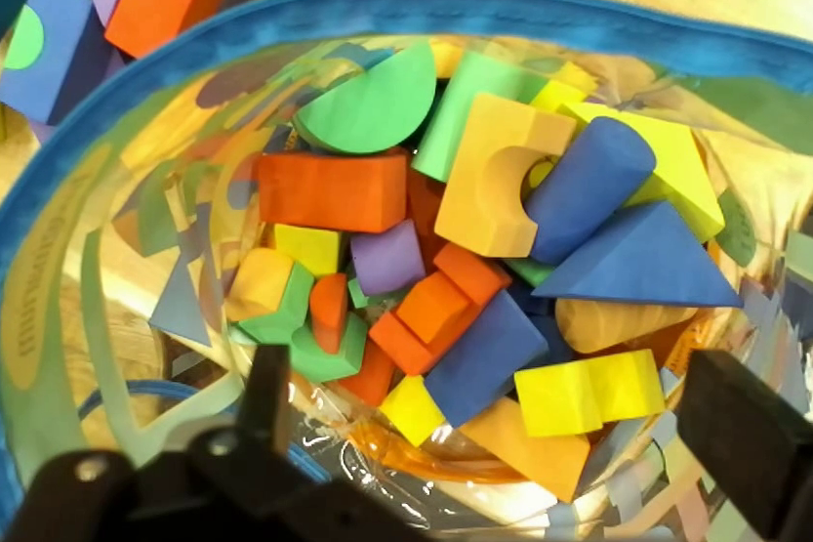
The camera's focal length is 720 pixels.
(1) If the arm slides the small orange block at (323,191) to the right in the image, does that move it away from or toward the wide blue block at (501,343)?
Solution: toward
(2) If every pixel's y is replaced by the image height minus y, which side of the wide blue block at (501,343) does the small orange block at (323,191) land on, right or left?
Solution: left
